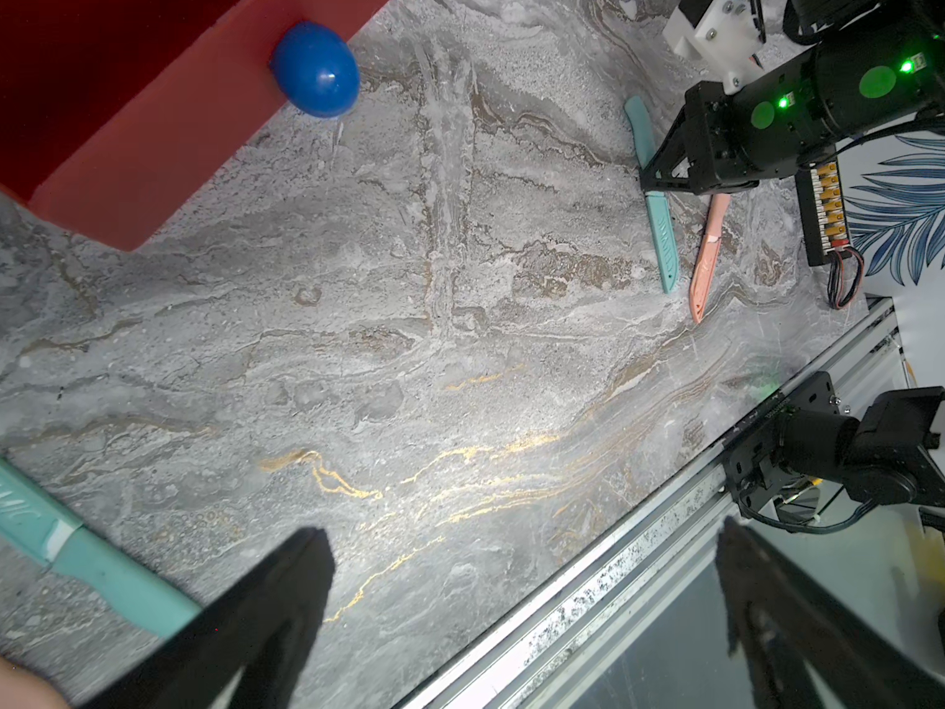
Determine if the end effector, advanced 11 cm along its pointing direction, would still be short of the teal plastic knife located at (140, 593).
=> No
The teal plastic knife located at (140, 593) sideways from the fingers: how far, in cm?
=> Just about 19.8 cm to the left.
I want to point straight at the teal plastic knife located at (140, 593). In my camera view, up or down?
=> It has to go down to point at the teal plastic knife located at (140, 593).
